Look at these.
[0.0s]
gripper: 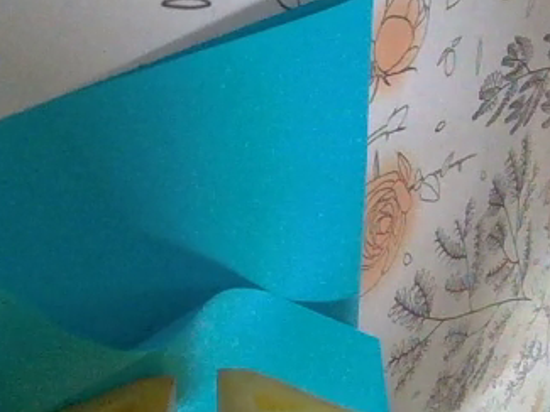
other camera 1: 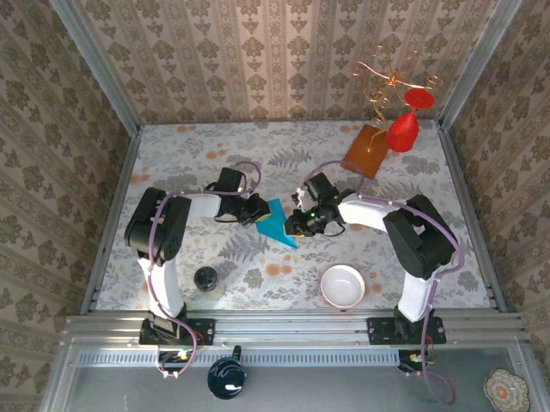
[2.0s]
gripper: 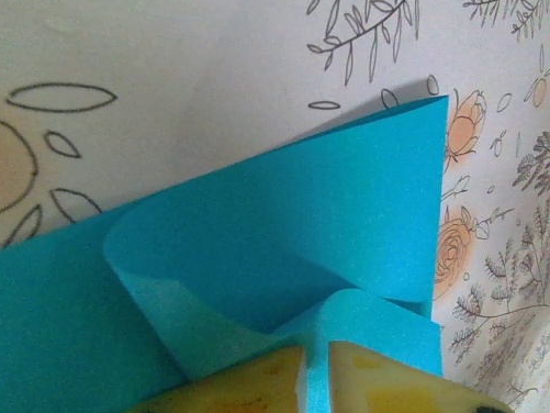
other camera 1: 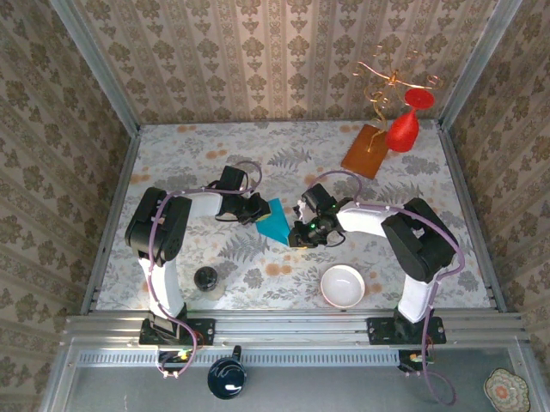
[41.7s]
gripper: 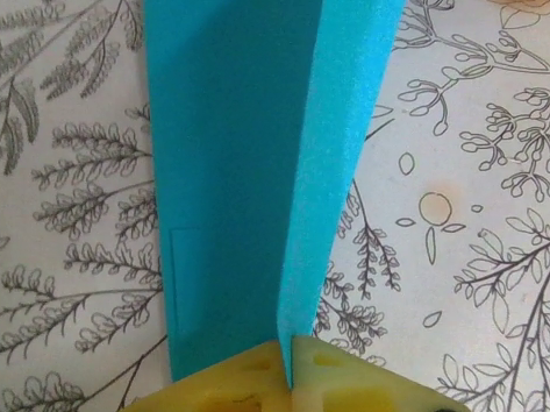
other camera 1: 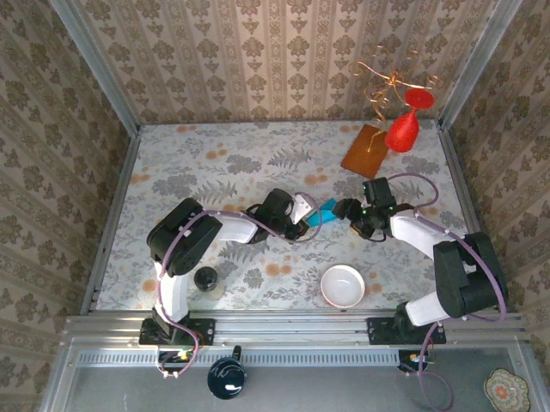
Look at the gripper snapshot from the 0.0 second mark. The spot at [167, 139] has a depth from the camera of seventy-seven millimetres.
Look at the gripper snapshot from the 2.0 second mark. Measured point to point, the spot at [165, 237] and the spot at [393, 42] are fifty-eight millimetres apart.
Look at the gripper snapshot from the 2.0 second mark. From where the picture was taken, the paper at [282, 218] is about seventy-six millimetres away.
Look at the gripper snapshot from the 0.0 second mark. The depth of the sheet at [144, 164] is seventy-five millimetres.
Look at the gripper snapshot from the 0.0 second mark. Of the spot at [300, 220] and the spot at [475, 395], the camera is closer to the spot at [300, 220].
